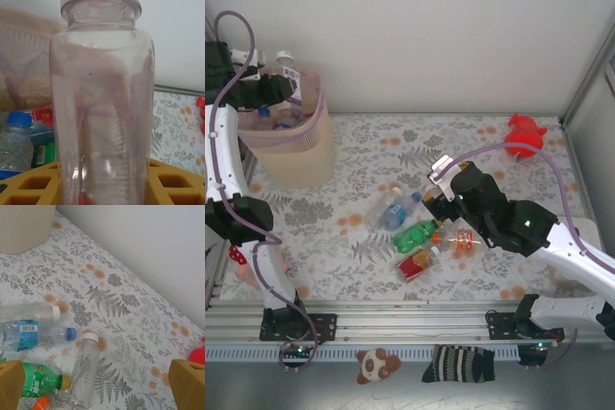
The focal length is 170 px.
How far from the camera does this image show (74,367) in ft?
1.253

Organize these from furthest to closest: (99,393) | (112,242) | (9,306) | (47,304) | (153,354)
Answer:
1. (112,242)
2. (153,354)
3. (47,304)
4. (99,393)
5. (9,306)

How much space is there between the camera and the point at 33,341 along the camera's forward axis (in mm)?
331

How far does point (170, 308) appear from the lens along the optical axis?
63.3 cm

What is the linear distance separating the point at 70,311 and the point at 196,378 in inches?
16.47

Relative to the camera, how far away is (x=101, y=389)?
0.394 meters

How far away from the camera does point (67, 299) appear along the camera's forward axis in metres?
0.485

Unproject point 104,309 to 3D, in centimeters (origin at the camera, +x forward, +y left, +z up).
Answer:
(51.8, -0.7, -0.6)

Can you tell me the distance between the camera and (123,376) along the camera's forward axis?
1.413ft

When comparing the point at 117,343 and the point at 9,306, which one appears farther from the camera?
the point at 117,343

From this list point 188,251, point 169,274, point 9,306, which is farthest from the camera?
point 169,274

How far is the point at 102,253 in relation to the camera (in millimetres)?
654

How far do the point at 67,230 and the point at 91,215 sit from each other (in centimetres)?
11.9

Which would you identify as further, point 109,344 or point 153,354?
point 153,354

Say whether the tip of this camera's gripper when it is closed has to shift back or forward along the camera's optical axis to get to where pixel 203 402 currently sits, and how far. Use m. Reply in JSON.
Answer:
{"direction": "back", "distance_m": 0.026}

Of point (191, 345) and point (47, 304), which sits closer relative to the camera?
point (47, 304)

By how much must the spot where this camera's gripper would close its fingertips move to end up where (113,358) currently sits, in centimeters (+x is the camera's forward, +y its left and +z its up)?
(35.2, -3.2, -10.1)

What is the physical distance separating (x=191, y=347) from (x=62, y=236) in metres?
0.600

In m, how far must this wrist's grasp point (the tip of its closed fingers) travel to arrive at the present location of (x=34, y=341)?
0.276

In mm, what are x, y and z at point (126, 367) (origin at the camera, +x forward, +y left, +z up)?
(448, -64, -158)

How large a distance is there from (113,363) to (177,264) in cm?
41.5

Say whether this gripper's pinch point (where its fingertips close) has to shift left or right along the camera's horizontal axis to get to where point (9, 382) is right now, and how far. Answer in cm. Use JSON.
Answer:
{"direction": "left", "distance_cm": 4.1}

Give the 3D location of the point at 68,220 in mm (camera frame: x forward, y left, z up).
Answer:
(681, 140, 357)

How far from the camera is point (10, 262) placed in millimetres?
476

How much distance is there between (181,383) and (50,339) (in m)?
0.365

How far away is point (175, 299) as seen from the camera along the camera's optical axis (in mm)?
689

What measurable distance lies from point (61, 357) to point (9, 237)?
1.135ft
